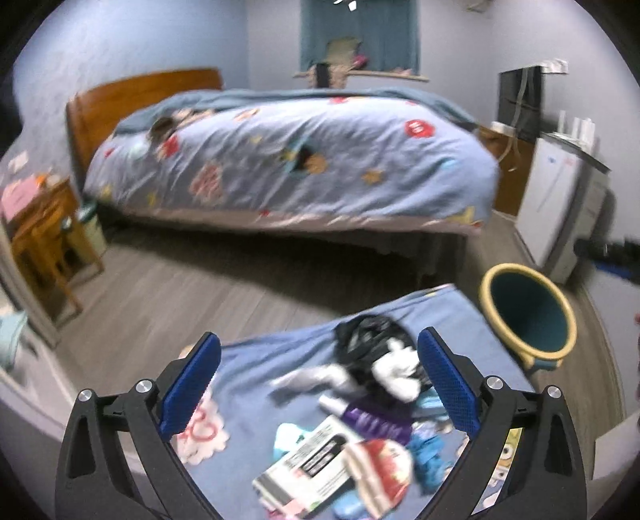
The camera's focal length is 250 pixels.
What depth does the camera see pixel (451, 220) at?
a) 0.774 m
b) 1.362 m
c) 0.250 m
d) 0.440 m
d)
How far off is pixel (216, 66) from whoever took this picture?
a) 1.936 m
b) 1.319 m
a)
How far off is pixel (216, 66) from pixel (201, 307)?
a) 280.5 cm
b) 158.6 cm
a)
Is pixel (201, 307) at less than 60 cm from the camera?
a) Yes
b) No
b)
